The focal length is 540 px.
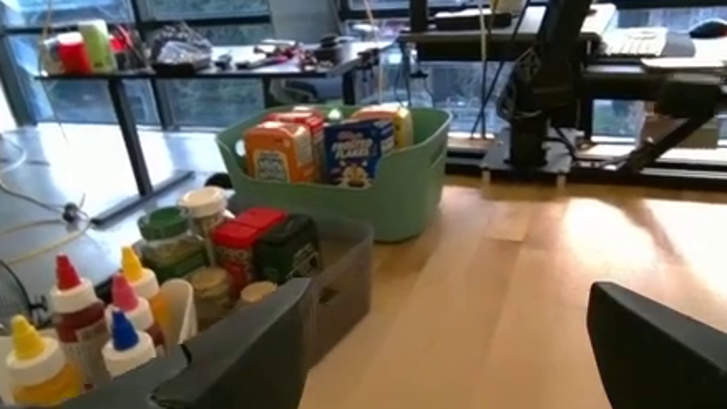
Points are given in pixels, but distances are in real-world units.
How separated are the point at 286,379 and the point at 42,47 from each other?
2.994 m

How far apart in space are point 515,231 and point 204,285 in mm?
360

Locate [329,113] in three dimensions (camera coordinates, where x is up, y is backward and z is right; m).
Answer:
(0.120, -0.722, -0.044)

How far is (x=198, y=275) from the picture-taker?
48.2cm

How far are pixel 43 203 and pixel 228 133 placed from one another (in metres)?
3.028

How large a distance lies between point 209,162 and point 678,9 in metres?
3.000

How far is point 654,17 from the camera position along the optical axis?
293.1 cm

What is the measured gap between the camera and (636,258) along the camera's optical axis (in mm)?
551

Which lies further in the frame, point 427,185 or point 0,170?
point 0,170

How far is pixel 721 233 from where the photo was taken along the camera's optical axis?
58.1cm

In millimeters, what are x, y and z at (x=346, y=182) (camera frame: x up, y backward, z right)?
(28, -675, -21)

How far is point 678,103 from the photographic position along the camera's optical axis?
14.95 inches

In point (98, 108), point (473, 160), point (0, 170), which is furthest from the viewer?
point (98, 108)

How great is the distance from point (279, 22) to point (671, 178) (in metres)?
2.877

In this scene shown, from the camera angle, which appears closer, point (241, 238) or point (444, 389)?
point (444, 389)

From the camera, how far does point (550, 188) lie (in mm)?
739

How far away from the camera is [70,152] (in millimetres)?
4153

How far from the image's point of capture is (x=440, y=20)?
1.292 m

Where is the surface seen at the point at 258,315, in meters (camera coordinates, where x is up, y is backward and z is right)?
(-0.018, -0.088, -0.017)

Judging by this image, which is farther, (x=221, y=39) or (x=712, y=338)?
(x=221, y=39)

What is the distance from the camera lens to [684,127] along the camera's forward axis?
0.663 m

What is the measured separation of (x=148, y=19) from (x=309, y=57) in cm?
240.7

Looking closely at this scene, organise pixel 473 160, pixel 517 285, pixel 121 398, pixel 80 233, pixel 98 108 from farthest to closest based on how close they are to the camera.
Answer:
pixel 98 108 > pixel 80 233 > pixel 473 160 > pixel 517 285 > pixel 121 398
